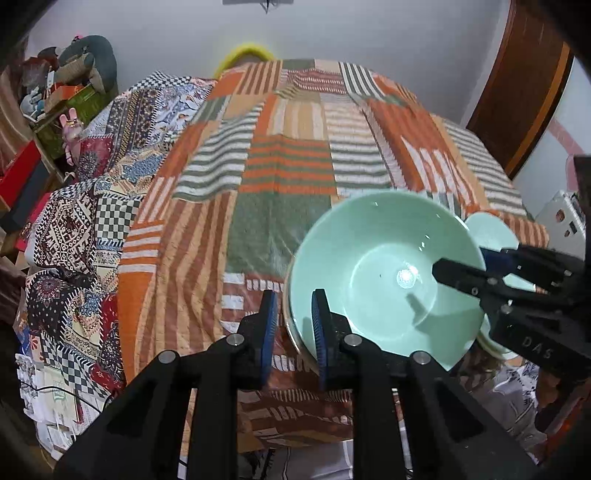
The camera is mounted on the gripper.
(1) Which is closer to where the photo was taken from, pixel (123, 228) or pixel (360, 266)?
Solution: pixel (360, 266)
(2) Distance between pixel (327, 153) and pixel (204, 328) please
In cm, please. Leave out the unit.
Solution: 27.1
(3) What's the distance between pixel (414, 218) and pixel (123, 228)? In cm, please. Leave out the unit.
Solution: 50.6
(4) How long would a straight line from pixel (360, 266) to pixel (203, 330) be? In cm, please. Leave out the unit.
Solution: 14.0
